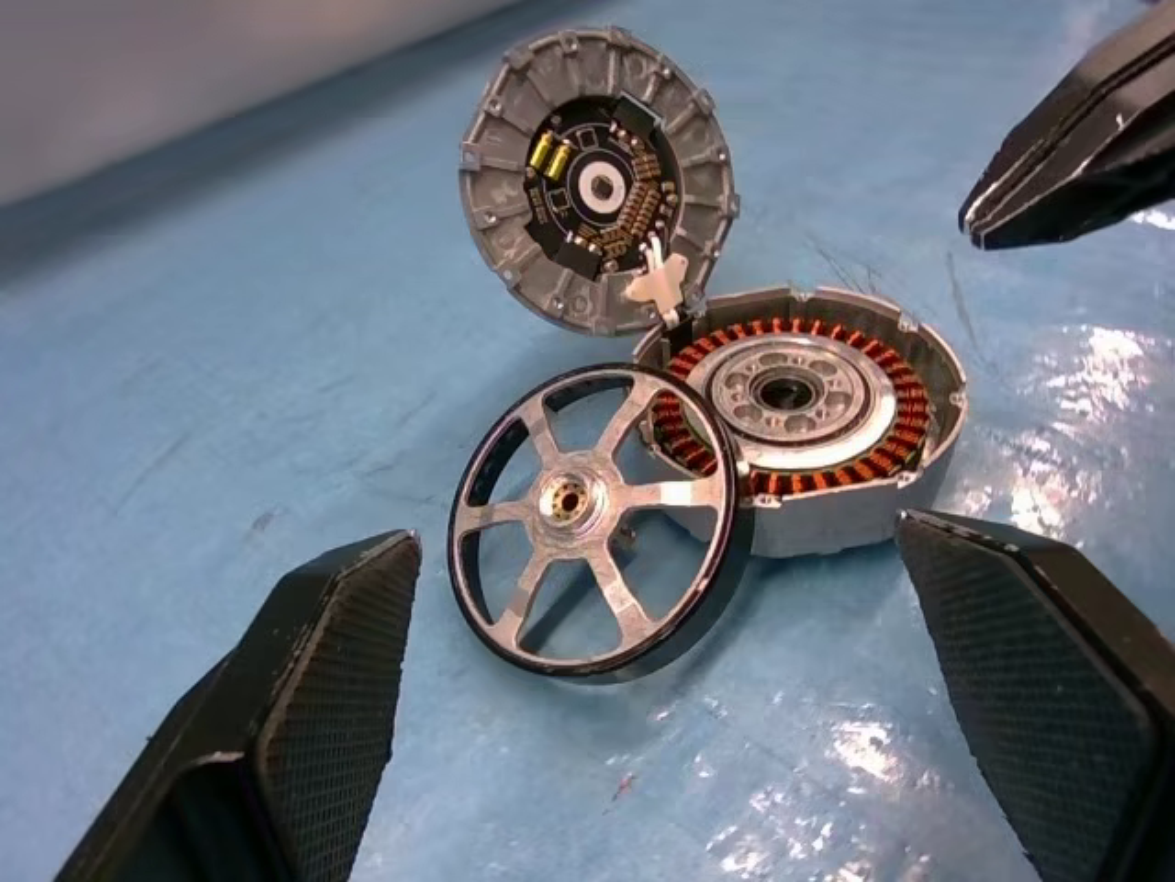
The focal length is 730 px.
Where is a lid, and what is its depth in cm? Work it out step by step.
Position in the image: (597, 182)
Edge pixels: (538, 312), (659, 52)
Size in the image = sqrt((659 - 538)^2 + (312 - 52)^2) = 287 px
Physical size ≈ 8.8 cm
Distance from the camera = focal length * physical size / size in the image = 730 * 8.8 / 287 = 22.4 cm
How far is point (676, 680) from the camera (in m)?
0.182
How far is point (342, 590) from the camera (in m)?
0.082
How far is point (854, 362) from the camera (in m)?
0.212
